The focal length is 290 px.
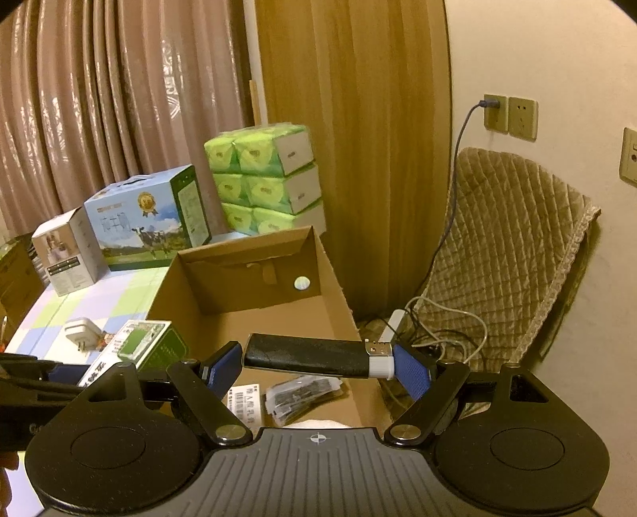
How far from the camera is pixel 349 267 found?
863 millimetres

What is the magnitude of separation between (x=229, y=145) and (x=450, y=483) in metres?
0.647

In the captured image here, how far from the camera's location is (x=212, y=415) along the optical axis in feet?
0.209

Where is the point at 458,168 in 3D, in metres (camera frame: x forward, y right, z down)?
(0.647, 0.350, -0.265)

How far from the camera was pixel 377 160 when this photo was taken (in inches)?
28.44

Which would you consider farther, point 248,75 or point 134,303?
point 248,75

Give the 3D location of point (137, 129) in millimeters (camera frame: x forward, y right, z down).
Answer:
(1163, -894, -728)

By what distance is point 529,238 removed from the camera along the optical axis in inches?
18.59

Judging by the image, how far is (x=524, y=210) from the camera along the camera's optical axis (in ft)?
1.560

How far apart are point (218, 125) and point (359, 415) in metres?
1.441

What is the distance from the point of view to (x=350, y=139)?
2.221ft

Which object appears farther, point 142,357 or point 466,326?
point 466,326

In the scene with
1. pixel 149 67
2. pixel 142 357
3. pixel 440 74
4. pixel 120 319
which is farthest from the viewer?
pixel 149 67

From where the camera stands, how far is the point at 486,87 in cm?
52.3

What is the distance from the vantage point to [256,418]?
0.286 m

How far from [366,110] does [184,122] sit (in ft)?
3.241

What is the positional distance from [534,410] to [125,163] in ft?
5.503

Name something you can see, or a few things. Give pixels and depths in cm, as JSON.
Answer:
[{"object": "dark packet", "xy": [303, 394], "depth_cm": 31.6}, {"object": "white label", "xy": [245, 402], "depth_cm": 30.6}, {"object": "white cap", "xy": [382, 366], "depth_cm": 13.3}, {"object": "medicine box", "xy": [139, 342], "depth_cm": 17.6}]
